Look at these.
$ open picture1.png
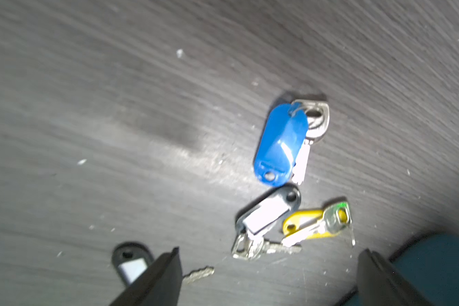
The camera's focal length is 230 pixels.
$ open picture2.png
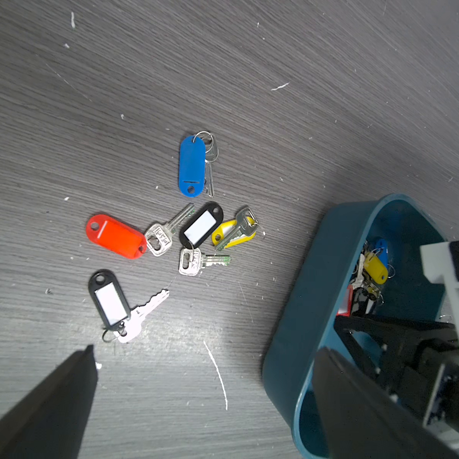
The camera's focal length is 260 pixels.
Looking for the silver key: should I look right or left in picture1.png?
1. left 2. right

2

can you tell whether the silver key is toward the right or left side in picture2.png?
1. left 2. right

1

